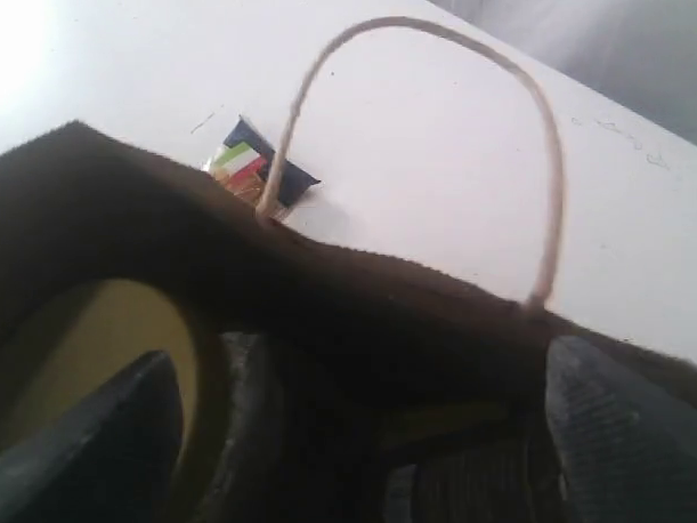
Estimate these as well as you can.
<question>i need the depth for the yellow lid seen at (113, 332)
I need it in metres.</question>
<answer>0.184 m</answer>
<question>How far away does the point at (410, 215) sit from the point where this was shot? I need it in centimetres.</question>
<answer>46.6 cm</answer>
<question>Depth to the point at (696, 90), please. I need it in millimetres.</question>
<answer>523 mm</answer>
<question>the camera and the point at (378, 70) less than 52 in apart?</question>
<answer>Yes</answer>
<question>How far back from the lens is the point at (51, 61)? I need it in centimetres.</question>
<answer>57.0 cm</answer>
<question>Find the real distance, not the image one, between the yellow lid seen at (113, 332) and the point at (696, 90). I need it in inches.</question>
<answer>21.9 in</answer>
